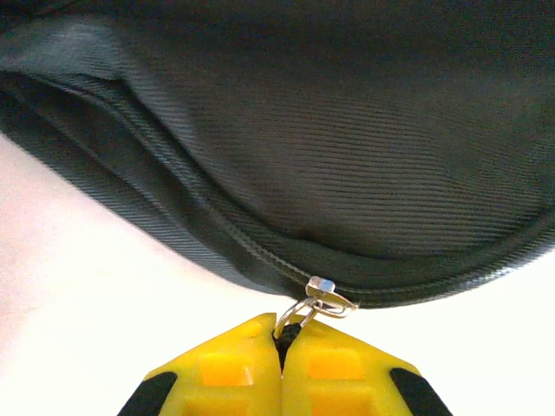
How far is it from point (323, 360) over to point (62, 280) in meters?
Answer: Approximately 0.106 m
Straight-line distance, point (426, 344) to point (231, 101) in meters?
Answer: Approximately 0.136 m
How far is point (426, 344) from where the picture was taken in meters?
Answer: Approximately 0.155 m
How far apart, point to point, are point (241, 234) and point (188, 87) in meters?
Answer: Approximately 0.049 m
i need the depth for point (70, 148)
[meters]
Answer: Approximately 0.118 m
